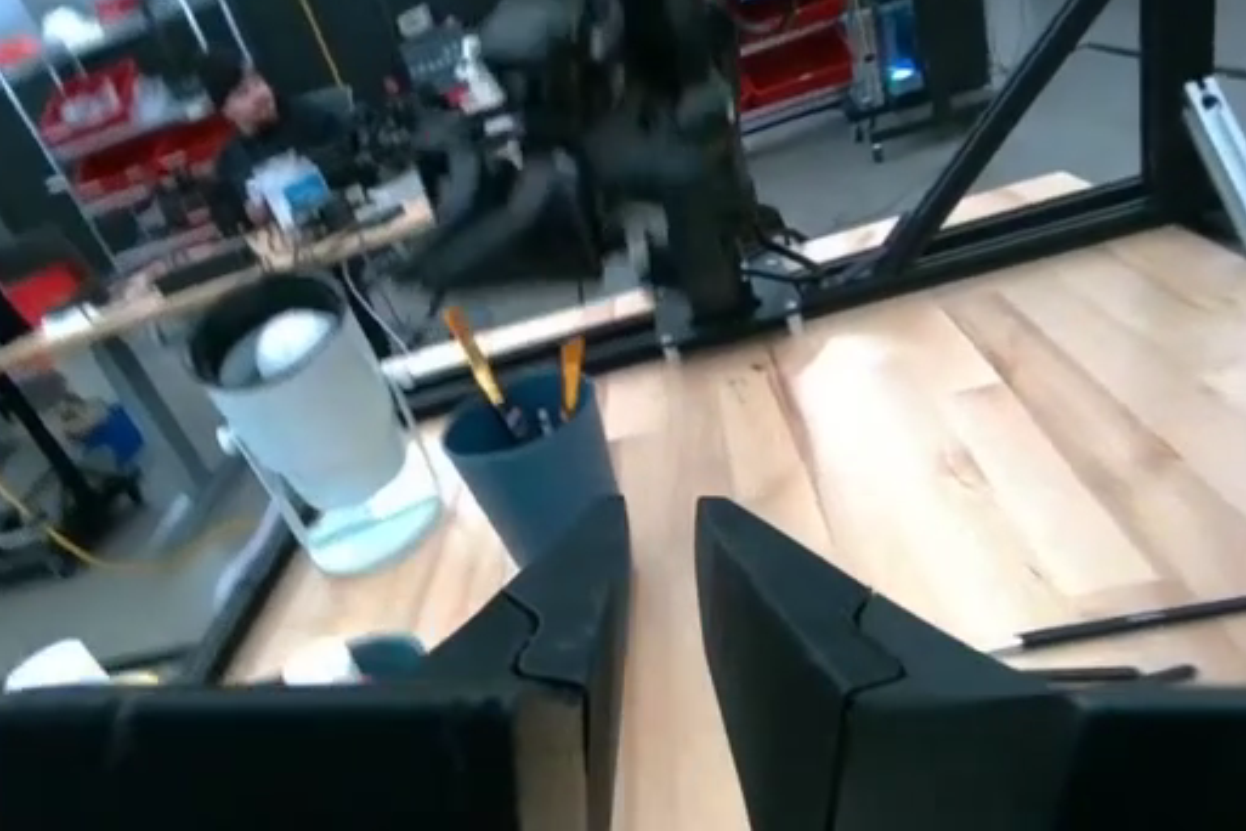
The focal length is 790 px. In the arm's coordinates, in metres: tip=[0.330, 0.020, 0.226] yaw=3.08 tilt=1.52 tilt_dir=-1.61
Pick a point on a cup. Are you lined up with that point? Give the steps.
Cup: at (540, 479)
Spot straight below the gripper: below the picture
Offset right in the picture ≈ -0.075 m
Offset up in the picture ≈ 0.252 m
Picture right, in the arm's axes = (cos(yaw), sin(yaw)) = (cos(3.08), sin(3.08)) = (-0.998, 0.062)
Picture up, in the arm's axes = (-sin(yaw), cos(yaw)) = (-0.062, -0.998)
Move = offset right × picture right + offset up × picture up = -0.075 × (-0.998, 0.062) + 0.252 × (-0.062, -0.998) = (0.059, -0.256) m
New position = tip + move = (0.330, 0.020) + (0.059, -0.256) = (0.389, -0.236) m
Length of the move = √(0.059² + (-0.256)²) = 0.263 m
Lined up (within 0.02 m)? 0.263 ≥ 0.02, so no
